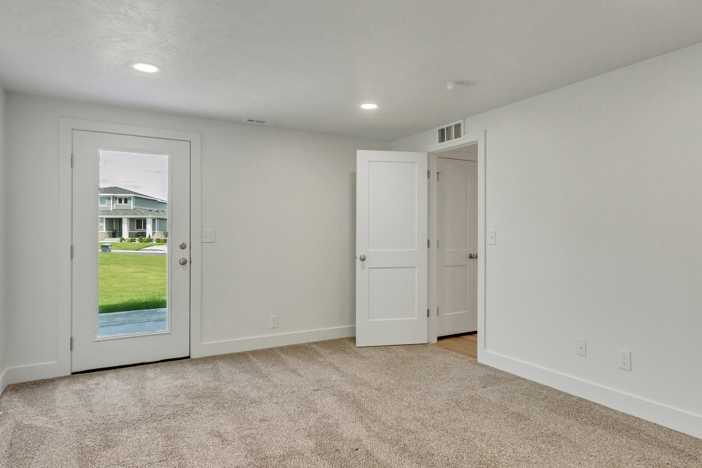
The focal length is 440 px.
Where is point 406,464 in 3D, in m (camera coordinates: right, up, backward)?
(0.29, -1.17, -2.21)

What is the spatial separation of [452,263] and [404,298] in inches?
31.1

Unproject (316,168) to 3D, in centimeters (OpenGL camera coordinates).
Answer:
(-37, 72, -490)

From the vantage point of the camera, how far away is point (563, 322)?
3.23 metres

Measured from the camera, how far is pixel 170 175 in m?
4.17

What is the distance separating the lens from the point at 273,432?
262 centimetres

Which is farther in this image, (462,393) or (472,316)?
(472,316)

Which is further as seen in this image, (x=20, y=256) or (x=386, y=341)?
(x=386, y=341)

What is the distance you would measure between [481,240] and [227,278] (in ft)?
8.16

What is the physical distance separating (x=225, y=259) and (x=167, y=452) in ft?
7.26

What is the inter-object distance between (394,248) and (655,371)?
8.44 ft

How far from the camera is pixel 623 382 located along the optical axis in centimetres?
283

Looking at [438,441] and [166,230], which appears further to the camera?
[166,230]

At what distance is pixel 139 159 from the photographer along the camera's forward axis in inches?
161

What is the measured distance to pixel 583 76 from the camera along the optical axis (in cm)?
300

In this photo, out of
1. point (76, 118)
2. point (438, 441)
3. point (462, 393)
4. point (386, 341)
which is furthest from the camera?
point (386, 341)

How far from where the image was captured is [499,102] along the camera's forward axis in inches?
144

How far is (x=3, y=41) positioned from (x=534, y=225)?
371 cm

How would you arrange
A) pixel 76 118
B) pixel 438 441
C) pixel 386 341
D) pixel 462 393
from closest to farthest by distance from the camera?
pixel 438 441, pixel 462 393, pixel 76 118, pixel 386 341

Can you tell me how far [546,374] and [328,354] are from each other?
6.50 ft

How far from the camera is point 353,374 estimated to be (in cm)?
366

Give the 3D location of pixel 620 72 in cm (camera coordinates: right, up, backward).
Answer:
(179, 107, -283)

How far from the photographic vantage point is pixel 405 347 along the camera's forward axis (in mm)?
4548
